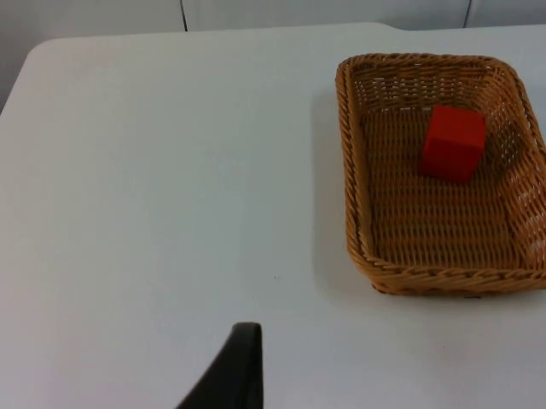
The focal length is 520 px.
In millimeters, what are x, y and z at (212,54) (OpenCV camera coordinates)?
(-83, -212, 695)

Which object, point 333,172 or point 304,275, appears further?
point 333,172

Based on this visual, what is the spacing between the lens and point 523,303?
450 millimetres

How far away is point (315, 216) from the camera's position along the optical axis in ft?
1.682

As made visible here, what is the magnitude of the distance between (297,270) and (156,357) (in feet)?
0.462

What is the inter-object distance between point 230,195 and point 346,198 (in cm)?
13.8

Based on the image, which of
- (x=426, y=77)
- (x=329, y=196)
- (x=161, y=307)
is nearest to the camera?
(x=161, y=307)

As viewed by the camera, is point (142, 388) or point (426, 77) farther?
point (426, 77)

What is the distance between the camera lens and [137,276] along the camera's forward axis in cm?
46.7

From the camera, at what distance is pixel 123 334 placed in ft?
1.413

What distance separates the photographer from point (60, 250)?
485mm

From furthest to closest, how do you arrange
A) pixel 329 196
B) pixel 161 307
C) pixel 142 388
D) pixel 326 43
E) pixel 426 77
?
pixel 326 43
pixel 426 77
pixel 329 196
pixel 161 307
pixel 142 388

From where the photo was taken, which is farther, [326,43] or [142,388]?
[326,43]

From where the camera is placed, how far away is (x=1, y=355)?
41.8 centimetres

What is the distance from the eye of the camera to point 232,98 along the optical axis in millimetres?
633

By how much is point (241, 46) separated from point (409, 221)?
14.24 inches

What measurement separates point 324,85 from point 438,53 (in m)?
0.169

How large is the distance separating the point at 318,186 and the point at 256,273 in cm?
12.3

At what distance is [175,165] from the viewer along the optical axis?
0.557 m

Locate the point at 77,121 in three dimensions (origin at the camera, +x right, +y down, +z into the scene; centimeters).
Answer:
(-22.8, -10.7, 60.5)

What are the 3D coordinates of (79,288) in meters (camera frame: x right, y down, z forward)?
(-0.171, 0.065, 0.459)

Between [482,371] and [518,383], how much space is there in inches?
1.06

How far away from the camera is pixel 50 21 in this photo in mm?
705
